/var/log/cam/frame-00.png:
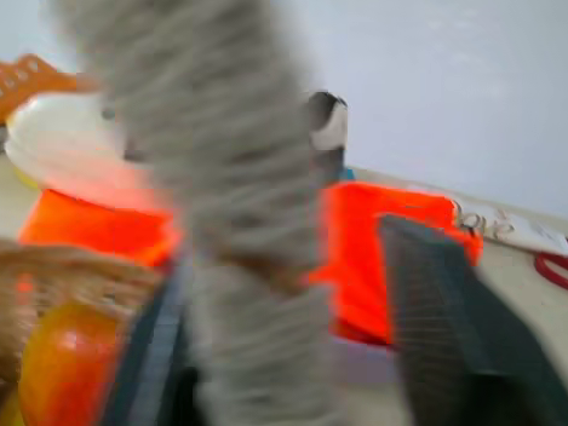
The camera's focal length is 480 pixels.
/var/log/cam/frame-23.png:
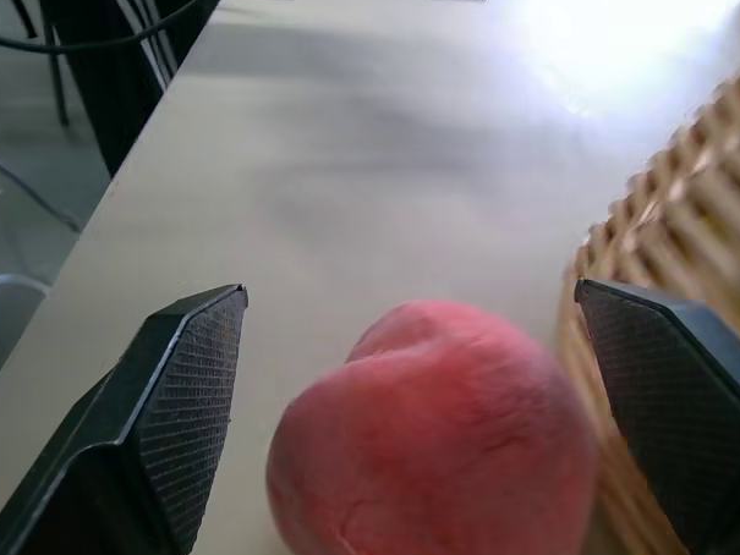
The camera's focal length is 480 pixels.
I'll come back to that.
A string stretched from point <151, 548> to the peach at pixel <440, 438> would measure 47 mm.
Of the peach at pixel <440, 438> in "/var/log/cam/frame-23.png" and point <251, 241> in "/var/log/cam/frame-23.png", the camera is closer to the peach at pixel <440, 438> in "/var/log/cam/frame-23.png".
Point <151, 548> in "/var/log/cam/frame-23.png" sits 64 mm from the camera.
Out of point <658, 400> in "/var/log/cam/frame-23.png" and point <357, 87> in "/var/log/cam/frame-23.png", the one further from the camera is point <357, 87> in "/var/log/cam/frame-23.png".
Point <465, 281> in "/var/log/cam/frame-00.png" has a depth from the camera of 72 mm.
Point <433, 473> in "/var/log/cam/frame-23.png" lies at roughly 82 mm from the camera.
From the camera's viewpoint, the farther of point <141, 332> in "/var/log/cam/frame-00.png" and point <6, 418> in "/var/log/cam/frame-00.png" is point <6, 418> in "/var/log/cam/frame-00.png".
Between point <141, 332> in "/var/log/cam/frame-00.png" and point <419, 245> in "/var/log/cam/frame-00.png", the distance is 45 mm.
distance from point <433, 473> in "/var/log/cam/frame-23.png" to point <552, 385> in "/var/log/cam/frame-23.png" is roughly 29 mm
